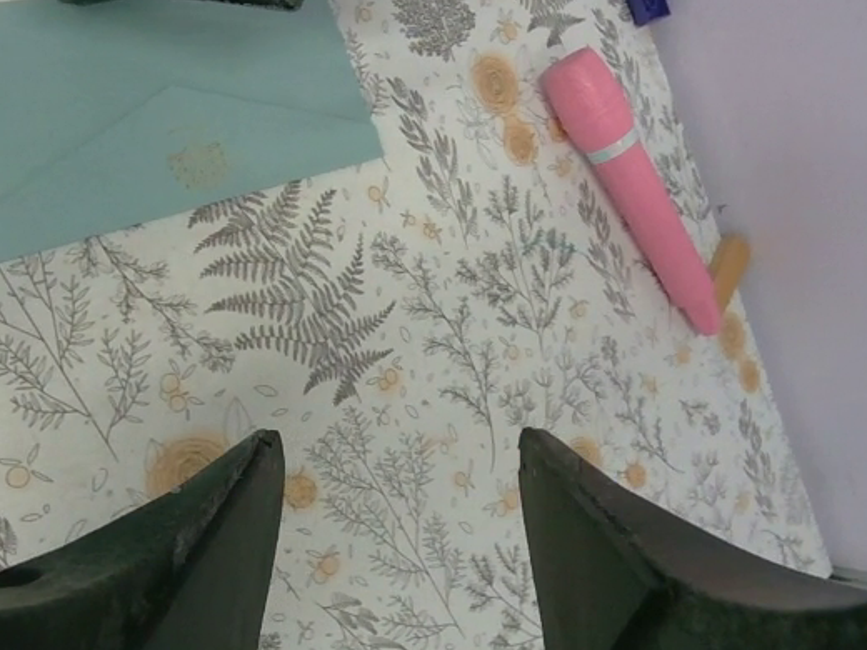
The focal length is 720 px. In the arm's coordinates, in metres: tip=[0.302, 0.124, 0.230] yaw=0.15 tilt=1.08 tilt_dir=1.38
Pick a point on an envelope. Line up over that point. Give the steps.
Envelope: pixel (114, 112)
Going straight down, the gripper lands at: (152, 439)
Offset right in the image ≈ -0.025 m
Offset up in the image ≈ 0.155 m
Image right, in the arm's axes = (cos(yaw), sin(yaw)) = (cos(0.15), sin(0.15)) = (0.989, 0.149)
Image up, in the arm's axes = (-sin(yaw), cos(yaw)) = (-0.149, 0.989)
Move = offset right * image right + offset up * image up = -0.025 * (0.989, 0.149) + 0.155 * (-0.149, 0.989) = (-0.048, 0.150) m
Target = tip + move = (0.302, 0.124) + (-0.048, 0.150) = (0.254, 0.274) m
Length of the move = sqrt((-0.048)^2 + 0.150^2) = 0.157 m
Lined up to begin with (within 0.02 m)? 0.157 >= 0.02, so no
